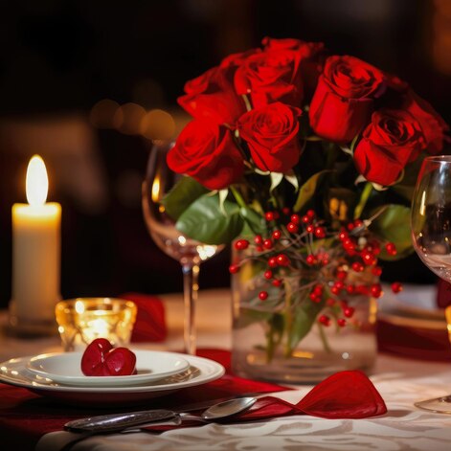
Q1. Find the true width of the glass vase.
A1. 0.13m.

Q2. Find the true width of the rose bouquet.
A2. 0.25m.

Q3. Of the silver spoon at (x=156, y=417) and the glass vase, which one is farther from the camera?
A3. The glass vase.

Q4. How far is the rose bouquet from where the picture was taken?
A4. 1.49m.

